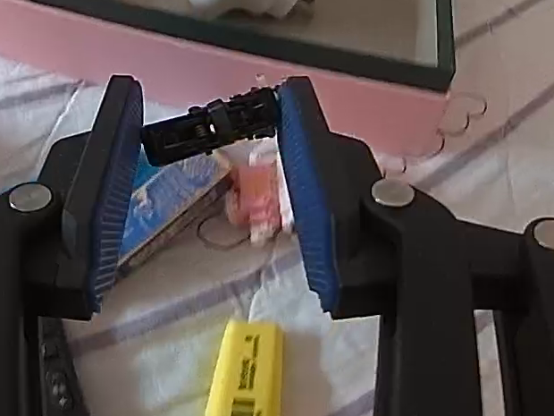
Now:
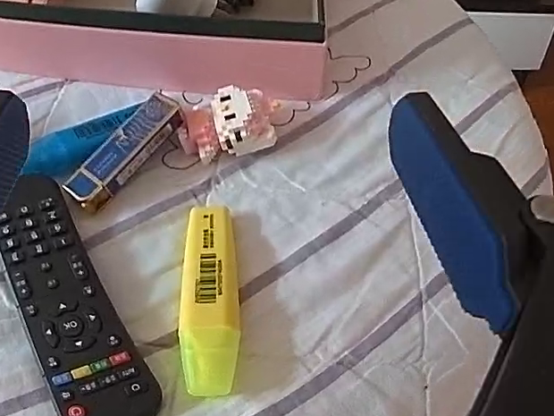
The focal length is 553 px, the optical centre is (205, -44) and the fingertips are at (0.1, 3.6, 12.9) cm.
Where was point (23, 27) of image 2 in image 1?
[26, 10]
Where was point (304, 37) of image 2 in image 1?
[417, 82]
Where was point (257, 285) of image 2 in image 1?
out of view
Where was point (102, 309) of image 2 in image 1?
out of view
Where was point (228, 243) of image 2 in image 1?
[273, 384]
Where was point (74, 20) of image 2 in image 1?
[95, 11]
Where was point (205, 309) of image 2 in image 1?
out of view
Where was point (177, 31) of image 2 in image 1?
[239, 49]
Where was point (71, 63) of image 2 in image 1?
[89, 65]
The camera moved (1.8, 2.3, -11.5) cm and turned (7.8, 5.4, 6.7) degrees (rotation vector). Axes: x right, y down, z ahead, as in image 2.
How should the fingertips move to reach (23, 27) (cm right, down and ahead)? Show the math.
In image 1: (26, 10)
Lens distortion: small
With the camera's turn undone = (26, 10) rotated by (-7.8, -5.4, -6.7) degrees = (-26, 116)
Parallax in y = 116 - 27 = 89 px
Pixels from centre = 116 - (-44) = 160 px
Depth = (focal length · move down - pixels from centre · move ahead) / parallax = (553 · 2.3 - 160 · (-11.5)) / 89 = (1271.9 - (-1840)) / 89 = 3111.9 / 89 = 35.0 cm
Right of the camera ≈ -12.0 cm
Down from the camera ≈ 4.7 cm
From the fingertips = (right, down, depth) - fingertips = (-12.0, 4.7, 35.0) - (0.1, 3.6, 12.9) = (-12.1, 1.1, 22.1) cm
Between the fingers? no
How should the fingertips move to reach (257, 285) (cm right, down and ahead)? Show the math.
In image 1: out of view, so can't triangulate
Depth ≈ 22.9 cm
Right of the camera ≈ 2.5 cm
Down from the camera ≈ 15.7 cm
From the fingertips = (right, down, depth) - fingertips = (2.5, 15.7, 22.9) - (0.1, 3.6, 12.9) = (2.4, 12.1, 10.0) cm
Between the fingers? no
